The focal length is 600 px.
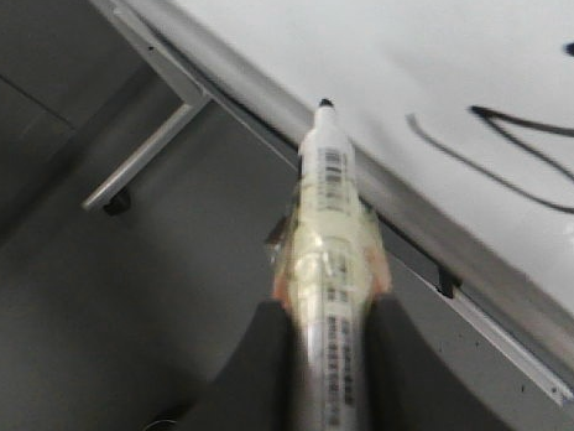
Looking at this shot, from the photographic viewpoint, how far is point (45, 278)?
1235mm

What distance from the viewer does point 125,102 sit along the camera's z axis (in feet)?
3.955

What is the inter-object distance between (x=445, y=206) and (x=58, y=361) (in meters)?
1.106

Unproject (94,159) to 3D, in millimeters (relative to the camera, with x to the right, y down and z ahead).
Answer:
(-386, -115, 1253)

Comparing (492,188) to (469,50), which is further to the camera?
(492,188)

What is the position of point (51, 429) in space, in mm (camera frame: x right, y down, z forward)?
(-416, 377, 1144)

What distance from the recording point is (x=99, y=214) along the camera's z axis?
4.083 ft

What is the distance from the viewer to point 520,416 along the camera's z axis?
0.957m

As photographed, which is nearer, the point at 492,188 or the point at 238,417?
the point at 238,417

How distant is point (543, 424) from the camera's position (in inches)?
37.26

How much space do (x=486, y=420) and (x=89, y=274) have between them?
121.4 cm

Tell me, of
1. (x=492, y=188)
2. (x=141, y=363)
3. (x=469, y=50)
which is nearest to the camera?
(x=469, y=50)

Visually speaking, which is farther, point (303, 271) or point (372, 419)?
point (303, 271)

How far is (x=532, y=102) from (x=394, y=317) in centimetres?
10.2

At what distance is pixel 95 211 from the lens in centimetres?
124.4

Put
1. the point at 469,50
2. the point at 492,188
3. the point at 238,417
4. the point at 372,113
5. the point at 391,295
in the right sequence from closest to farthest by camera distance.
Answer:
the point at 238,417 < the point at 391,295 < the point at 469,50 < the point at 492,188 < the point at 372,113

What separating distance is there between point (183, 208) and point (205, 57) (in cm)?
94.4

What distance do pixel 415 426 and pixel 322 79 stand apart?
17.7cm

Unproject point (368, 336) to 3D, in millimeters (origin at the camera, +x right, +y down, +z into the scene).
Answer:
(14, 20, 103)

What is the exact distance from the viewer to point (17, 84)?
1.000 m

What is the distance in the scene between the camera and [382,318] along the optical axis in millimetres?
103

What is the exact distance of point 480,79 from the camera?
7.17 inches

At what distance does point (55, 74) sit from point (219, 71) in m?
0.860
